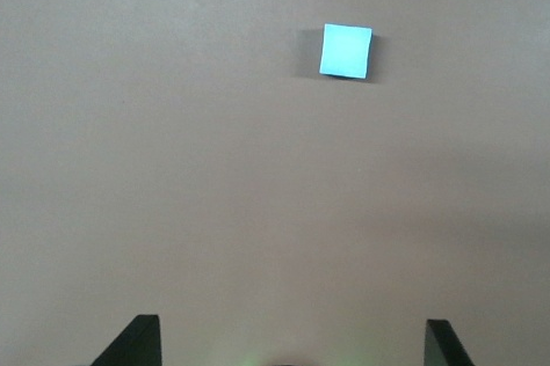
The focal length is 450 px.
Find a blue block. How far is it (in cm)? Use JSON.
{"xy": [345, 57], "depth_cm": 56.3}
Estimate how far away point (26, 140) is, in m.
0.663
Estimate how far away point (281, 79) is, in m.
0.630
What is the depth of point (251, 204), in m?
0.672
